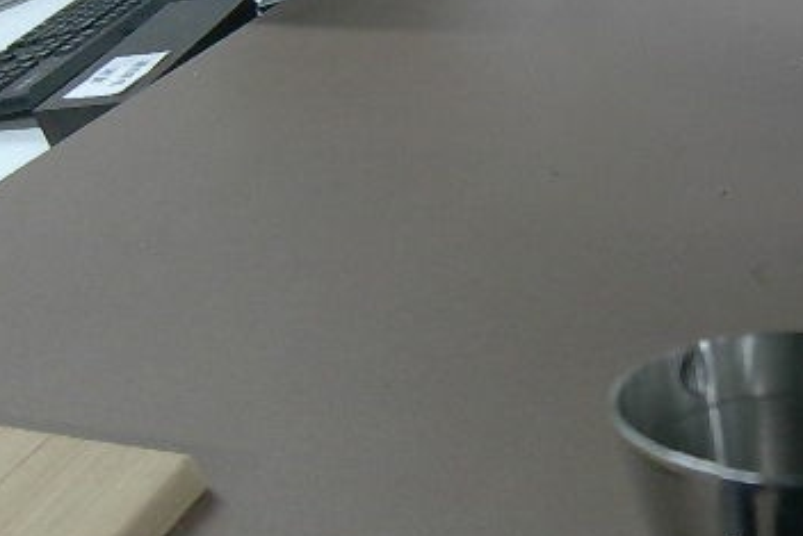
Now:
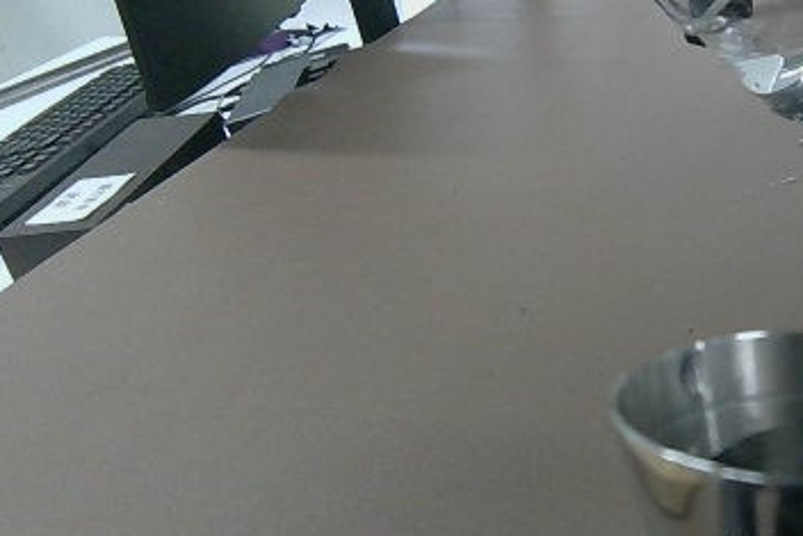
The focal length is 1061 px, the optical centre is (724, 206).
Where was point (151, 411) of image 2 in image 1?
[188, 265]
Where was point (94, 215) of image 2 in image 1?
[130, 89]
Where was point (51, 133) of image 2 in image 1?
[87, 17]
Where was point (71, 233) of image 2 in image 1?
[107, 105]
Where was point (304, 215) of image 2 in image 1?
[336, 87]
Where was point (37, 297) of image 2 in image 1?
[76, 161]
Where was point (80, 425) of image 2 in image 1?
[120, 277]
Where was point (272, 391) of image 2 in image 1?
[306, 247]
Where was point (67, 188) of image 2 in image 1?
[103, 65]
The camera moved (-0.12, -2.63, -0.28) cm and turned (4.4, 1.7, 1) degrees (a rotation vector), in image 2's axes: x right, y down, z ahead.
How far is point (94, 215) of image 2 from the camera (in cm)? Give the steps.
Same point in image 1: (130, 89)
Lens distortion: small
With the camera's turn undone = (130, 89) rotated by (-4.4, -1.7, -1) degrees = (90, 180)
Parallax in y = 180 - 215 = -35 px
Pixels from centre = 180 - 206 = -26 px
Depth = (focal length * move down - pixels from centre * move ahead) / parallax = (1061 * (-2.63) - (-26) * (-0.28)) / (-35) = (-2790.43 - 7.28) / (-35) = -2797.71 / (-35) = 79.9 cm
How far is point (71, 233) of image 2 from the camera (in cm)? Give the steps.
Same point in image 1: (107, 105)
Lens distortion: small
With the camera's turn undone = (107, 105) rotated by (-4.4, -1.7, -1) degrees = (66, 197)
Parallax in y = 197 - 233 = -36 px
Pixels from centre = 197 - 206 = -9 px
Depth = (focal length * move down - pixels from centre * move ahead) / parallax = (1061 * (-2.63) - (-9) * (-0.28)) / (-36) = (-2790.43 - 2.52) / (-36) = -2792.95 / (-36) = 77.6 cm
